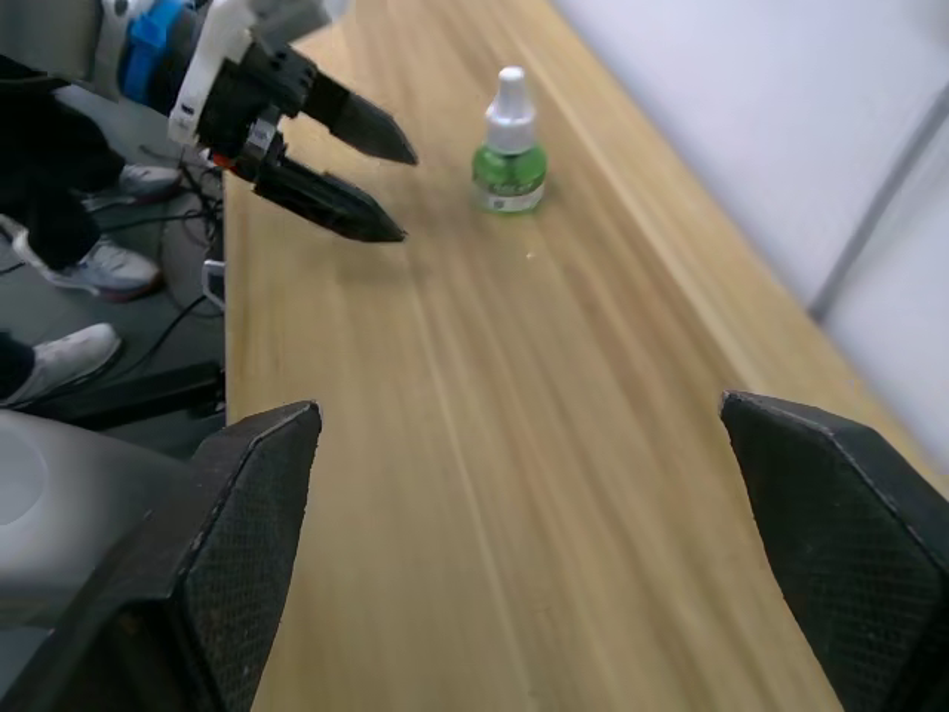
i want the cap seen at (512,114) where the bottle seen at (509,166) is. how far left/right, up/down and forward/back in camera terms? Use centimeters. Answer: Left 0.0 cm; down 2.1 cm; forward 2.0 cm.
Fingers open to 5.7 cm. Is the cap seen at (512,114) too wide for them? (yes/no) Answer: No.
